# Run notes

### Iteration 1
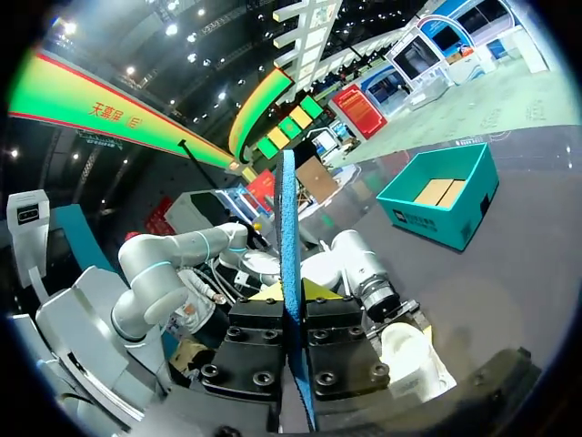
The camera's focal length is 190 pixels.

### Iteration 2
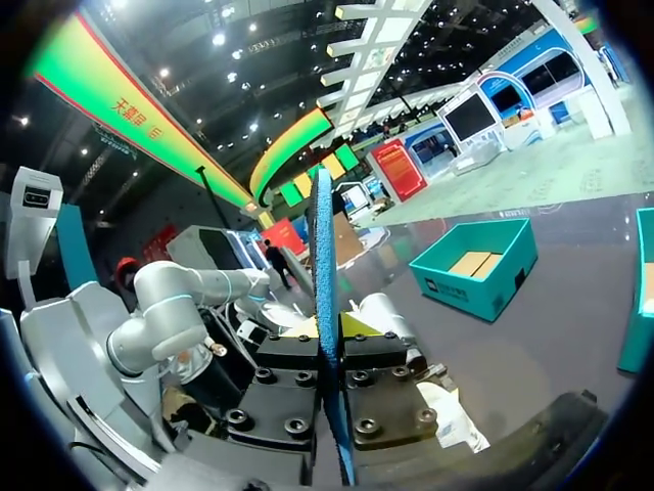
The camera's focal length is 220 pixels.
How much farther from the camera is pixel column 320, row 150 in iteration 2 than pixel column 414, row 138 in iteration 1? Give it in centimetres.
473.2 cm
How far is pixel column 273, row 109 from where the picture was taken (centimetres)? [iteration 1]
approximately 752.5 cm
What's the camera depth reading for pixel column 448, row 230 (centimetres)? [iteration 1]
approximately 36.3 cm
